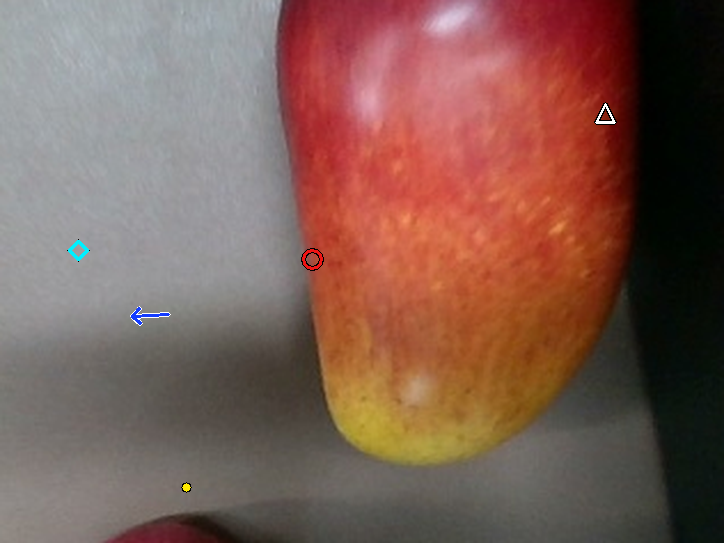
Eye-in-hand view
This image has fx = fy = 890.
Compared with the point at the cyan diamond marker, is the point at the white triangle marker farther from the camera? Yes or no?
No

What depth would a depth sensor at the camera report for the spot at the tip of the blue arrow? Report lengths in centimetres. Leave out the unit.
20.0

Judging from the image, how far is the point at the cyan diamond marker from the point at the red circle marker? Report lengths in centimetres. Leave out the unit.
6.0

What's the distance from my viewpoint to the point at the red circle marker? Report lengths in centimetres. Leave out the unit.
17.3

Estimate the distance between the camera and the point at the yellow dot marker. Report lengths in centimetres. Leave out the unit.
20.5

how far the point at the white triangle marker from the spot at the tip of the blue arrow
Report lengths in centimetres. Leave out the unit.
10.8

